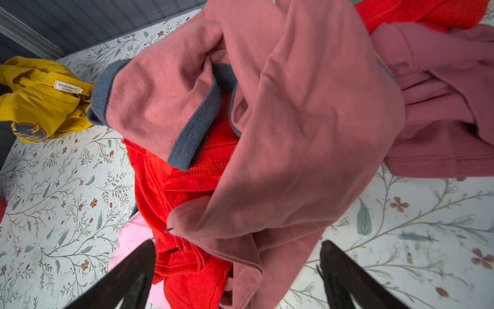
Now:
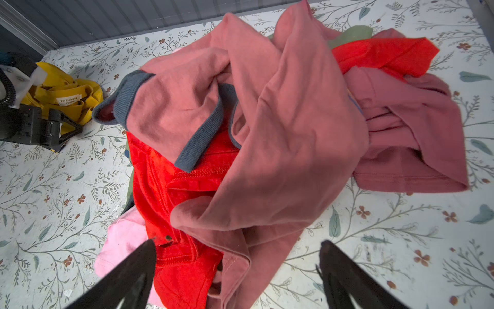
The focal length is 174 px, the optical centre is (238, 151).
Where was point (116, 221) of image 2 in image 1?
[124, 225]
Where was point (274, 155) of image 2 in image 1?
[284, 142]
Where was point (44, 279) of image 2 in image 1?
[65, 282]
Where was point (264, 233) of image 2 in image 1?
[278, 235]
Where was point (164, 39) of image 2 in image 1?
[162, 32]
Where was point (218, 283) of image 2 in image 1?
[230, 293]
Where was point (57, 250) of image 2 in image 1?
[75, 254]
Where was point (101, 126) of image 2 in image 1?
[107, 128]
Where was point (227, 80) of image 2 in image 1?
[223, 59]
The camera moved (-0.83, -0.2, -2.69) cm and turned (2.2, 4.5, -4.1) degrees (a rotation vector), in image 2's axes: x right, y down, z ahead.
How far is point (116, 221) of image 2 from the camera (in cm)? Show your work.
In image 1: (124, 225)
Lens distortion: small
Without the rotation = (124, 225) rotated by (-2.2, -4.5, 4.1) degrees = (95, 228)
Shift in x = 95 - 116 = -21 px
Pixels from centre = 95 - 238 = -143 px
Depth = (focal length · move right - pixels from centre · move ahead) / shift = (174 · (-0.83) - (-143) · (-2.69)) / (-21) = (-144.42 - 384.67) / (-21) = -529.09 / (-21) = 25.2 cm
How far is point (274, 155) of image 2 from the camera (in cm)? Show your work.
In image 1: (284, 142)
Lens distortion: small
Without the rotation = (284, 142) rotated by (-2.2, -4.5, 4.1) degrees = (270, 152)
Shift in x = 270 - 274 = -4 px, too small to triangulate
Depth by eye ≈ 14.1 cm
